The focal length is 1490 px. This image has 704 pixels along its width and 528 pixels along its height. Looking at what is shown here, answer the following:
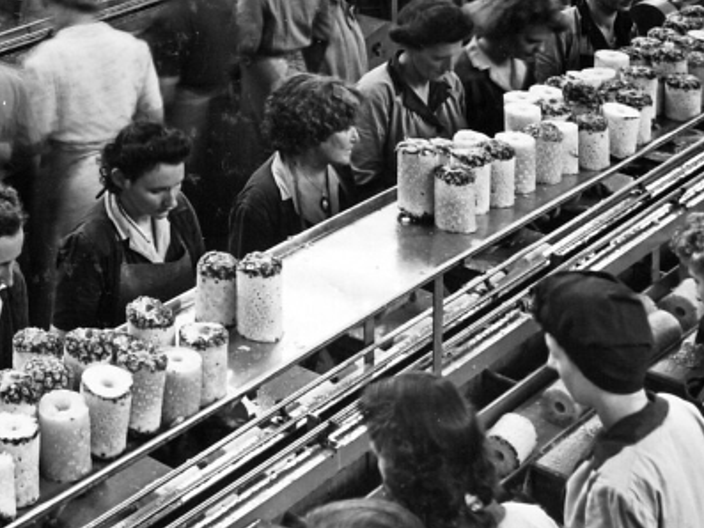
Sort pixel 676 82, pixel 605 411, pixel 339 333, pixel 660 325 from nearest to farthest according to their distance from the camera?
1. pixel 605 411
2. pixel 339 333
3. pixel 660 325
4. pixel 676 82

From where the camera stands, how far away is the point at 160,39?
568 cm

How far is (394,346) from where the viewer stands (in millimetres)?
3438

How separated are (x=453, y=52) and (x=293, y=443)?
1905 millimetres

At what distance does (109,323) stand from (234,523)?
1.01 meters

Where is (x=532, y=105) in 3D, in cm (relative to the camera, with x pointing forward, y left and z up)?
(402, -48, 42)

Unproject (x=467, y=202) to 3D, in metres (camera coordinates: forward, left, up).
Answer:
(3.52, -0.27, 0.14)

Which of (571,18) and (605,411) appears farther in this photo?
(571,18)

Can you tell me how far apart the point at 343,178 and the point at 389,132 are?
329mm

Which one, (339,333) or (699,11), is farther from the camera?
(699,11)

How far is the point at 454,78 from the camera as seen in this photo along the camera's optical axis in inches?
189

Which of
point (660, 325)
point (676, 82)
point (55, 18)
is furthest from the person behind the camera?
point (55, 18)

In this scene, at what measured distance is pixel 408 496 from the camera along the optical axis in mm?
2386

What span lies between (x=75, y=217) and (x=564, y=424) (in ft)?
7.05

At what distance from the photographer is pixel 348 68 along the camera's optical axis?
19.7 ft

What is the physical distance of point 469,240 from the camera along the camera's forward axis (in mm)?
3502

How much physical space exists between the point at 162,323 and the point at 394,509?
0.93 meters

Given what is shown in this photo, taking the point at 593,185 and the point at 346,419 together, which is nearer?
the point at 346,419

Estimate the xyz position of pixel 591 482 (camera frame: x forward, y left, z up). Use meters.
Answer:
(2.63, -0.42, -0.38)

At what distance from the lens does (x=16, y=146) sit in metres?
4.92

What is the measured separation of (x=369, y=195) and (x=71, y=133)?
3.82 ft

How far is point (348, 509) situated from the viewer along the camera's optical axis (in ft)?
7.17

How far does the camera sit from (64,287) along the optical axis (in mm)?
3649
